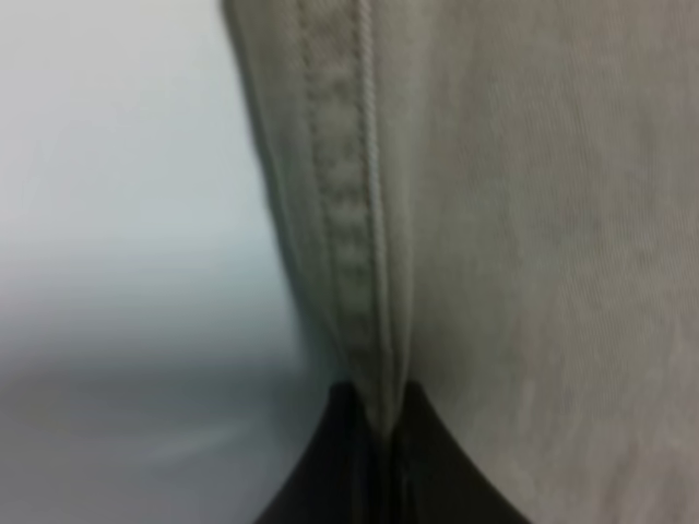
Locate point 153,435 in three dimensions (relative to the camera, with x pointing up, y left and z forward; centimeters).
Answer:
(-3.0, 3.4, 11.6)

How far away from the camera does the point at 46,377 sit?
0.349ft

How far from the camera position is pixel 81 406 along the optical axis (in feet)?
0.361

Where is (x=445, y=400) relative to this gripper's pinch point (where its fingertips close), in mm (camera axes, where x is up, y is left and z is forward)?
(5, -14, 6)

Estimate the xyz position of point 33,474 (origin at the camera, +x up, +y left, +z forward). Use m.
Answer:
(-0.035, 0.053, 0.112)

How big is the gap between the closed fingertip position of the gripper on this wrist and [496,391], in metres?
0.026

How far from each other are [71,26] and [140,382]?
2.22 inches

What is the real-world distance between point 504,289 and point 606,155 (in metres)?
0.028

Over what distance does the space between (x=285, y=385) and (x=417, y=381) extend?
0.97 inches

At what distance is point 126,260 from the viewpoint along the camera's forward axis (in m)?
0.103

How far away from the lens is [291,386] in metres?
0.121

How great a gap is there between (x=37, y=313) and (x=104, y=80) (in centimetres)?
3.7

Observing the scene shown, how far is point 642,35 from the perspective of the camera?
10.5cm

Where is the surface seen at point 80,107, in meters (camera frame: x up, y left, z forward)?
(0.022, 0.037, 0.093)

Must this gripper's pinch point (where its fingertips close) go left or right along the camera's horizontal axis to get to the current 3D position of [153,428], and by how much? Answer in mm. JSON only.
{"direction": "left", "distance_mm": 38}

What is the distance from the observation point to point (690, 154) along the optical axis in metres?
0.114

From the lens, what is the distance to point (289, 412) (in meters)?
0.122

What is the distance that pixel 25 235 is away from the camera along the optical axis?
98 mm

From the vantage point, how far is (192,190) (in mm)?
102

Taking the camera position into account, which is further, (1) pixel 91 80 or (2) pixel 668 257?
(2) pixel 668 257

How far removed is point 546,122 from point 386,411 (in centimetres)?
5.4

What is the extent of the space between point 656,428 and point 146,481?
3.92 inches

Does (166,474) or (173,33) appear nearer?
(173,33)

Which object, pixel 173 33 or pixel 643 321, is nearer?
pixel 173 33
